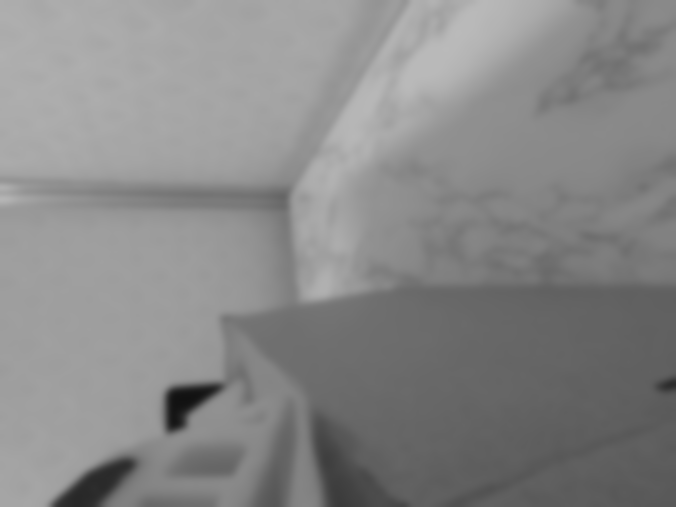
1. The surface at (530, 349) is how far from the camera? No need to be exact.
12 centimeters
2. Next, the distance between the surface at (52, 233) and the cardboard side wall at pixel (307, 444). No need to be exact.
75 centimeters
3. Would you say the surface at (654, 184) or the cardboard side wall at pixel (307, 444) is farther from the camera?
The surface at (654, 184)
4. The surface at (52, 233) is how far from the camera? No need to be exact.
68 centimeters
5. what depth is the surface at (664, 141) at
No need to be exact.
17 centimeters
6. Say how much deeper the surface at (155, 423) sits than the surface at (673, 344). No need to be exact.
55 centimeters
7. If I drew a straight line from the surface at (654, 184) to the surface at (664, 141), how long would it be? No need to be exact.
2 centimeters
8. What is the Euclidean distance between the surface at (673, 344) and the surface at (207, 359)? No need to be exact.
70 centimeters
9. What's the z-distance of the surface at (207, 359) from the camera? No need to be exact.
71 centimeters
